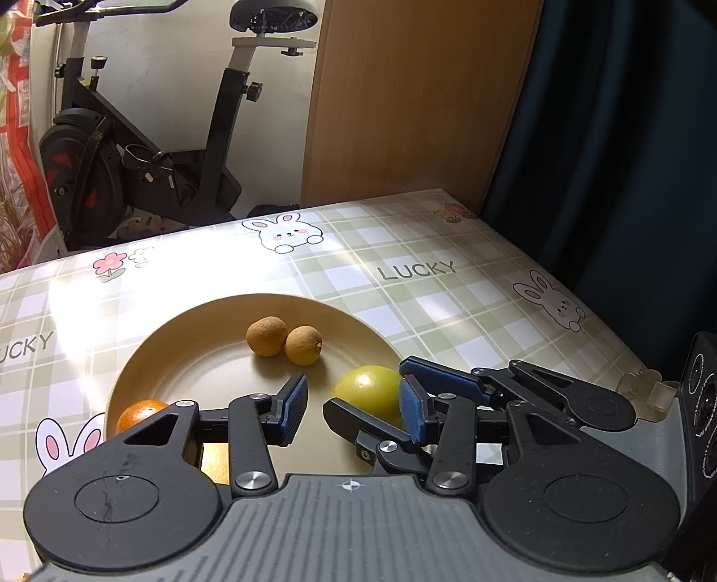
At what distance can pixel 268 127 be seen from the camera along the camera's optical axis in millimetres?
1081

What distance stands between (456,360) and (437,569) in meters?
0.230

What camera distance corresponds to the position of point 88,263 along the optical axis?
27.6 centimetres

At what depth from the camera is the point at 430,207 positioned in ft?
1.518

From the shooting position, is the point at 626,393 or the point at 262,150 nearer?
the point at 626,393

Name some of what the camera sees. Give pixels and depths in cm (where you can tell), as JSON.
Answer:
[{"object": "orange fruit", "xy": [139, 414]}, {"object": "plate", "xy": [139, 356], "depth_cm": 18.4}, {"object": "green fruit", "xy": [368, 387], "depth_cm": 17.4}]

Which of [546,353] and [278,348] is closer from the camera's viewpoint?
[278,348]

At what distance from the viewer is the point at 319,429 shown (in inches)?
7.73

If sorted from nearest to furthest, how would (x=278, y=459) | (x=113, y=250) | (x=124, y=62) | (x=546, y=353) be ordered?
(x=278, y=459) → (x=546, y=353) → (x=113, y=250) → (x=124, y=62)

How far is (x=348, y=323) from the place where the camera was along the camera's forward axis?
0.236 m

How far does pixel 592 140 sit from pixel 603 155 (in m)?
0.026

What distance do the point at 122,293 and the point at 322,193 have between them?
36.6cm

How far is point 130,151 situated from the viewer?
58.2cm

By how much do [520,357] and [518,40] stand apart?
1.487 feet

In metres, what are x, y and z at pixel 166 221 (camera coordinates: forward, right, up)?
(1.033, -0.651, 0.286)

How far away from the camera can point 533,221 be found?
0.469m

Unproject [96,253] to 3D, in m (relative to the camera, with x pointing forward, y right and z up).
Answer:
(0.292, -0.285, 0.055)

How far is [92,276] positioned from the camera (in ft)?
0.862
